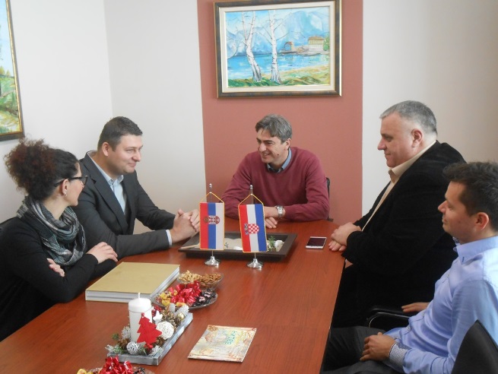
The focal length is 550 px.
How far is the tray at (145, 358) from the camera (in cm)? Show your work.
Opposite edges: (110, 355), (192, 314)
Actual span ≈ 26.1 cm
Apparent span = √((192 − 110)² + (355 − 314)²) = 92 px
Distance from the camera = focal length × actual span ÷ apparent span = 550 × 26.1 ÷ 92 = 156.0 cm
